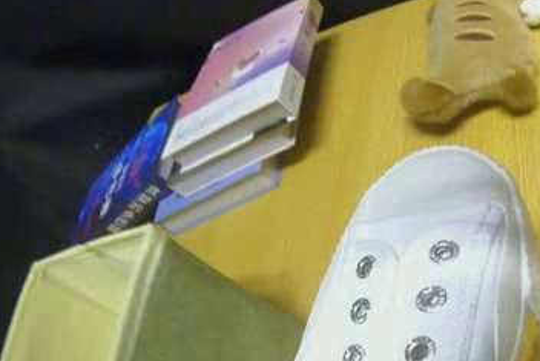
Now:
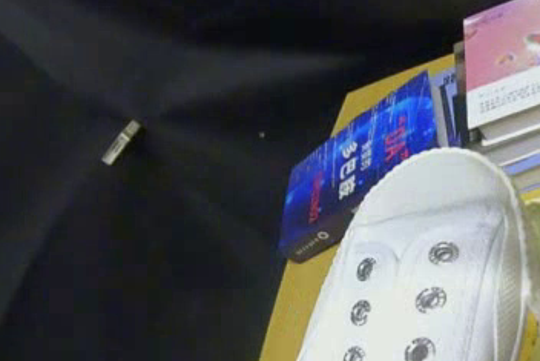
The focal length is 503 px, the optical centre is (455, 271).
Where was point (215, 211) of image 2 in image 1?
[56, 219]
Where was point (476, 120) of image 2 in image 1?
[170, 150]
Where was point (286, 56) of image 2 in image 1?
[102, 75]
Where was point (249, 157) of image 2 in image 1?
[82, 168]
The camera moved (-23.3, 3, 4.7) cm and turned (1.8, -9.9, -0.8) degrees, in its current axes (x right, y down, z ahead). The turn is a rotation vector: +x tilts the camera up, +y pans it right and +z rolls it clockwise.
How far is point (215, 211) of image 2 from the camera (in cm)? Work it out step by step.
Match in image 1: (56, 219)
Lens distortion: too large to triangulate
Estimated depth ~ 97.9 cm
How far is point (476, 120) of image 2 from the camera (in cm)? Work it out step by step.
Match in image 1: (170, 150)
Lens distortion: too large to triangulate
Estimated depth ~ 44.0 cm
